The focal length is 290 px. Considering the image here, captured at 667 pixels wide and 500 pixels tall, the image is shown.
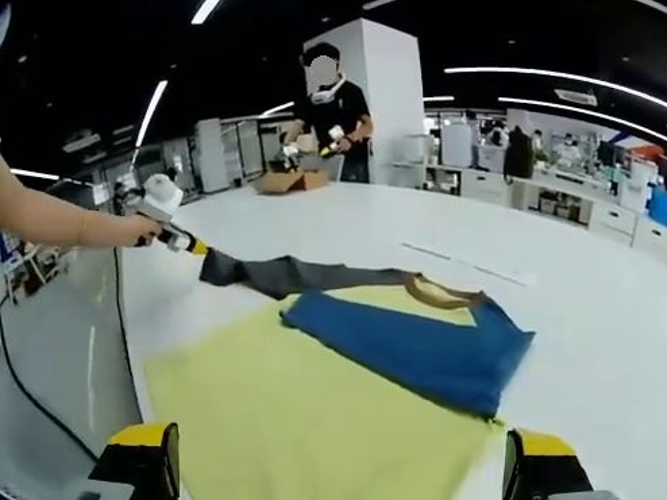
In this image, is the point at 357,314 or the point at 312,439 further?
the point at 357,314

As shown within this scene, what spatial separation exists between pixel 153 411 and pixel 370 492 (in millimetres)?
255

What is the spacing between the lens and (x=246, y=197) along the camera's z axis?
1427mm

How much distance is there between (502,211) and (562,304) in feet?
1.935

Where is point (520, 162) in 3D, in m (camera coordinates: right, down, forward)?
(1.478, -0.765, 1.882)

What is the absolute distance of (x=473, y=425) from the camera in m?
0.202

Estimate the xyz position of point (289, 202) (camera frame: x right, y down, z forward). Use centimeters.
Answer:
(-17.9, -20.0, 116.6)

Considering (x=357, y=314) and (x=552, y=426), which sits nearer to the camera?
(x=552, y=426)

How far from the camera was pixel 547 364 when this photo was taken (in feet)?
0.824

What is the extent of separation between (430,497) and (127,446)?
0.200m

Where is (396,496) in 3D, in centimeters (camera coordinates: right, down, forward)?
(4.7, 17.7, 14.8)

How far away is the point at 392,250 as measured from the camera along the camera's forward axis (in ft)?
1.966

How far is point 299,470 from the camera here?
17.9 cm

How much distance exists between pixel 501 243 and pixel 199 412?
672 mm

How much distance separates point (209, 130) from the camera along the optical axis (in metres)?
5.055

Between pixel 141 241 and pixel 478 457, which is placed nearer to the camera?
pixel 478 457

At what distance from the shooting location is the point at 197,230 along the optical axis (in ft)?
3.158

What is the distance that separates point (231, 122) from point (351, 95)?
4.672 metres

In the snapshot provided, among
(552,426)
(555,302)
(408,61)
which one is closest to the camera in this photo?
(552,426)

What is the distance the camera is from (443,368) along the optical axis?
0.272 metres

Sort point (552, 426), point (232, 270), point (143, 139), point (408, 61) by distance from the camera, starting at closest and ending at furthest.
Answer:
1. point (552, 426)
2. point (232, 270)
3. point (408, 61)
4. point (143, 139)

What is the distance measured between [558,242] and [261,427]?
79.0 cm

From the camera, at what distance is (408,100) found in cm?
316.1
